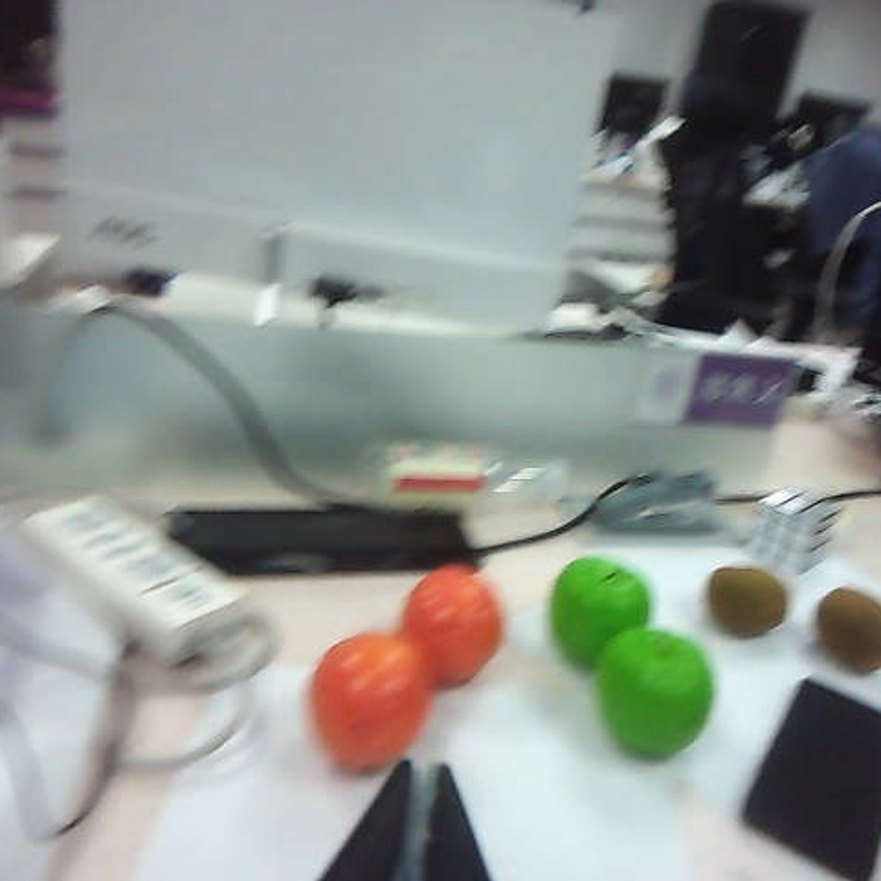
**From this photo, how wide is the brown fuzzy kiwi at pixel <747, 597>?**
around 62 millimeters

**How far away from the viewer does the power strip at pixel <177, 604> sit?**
around 550 millimeters

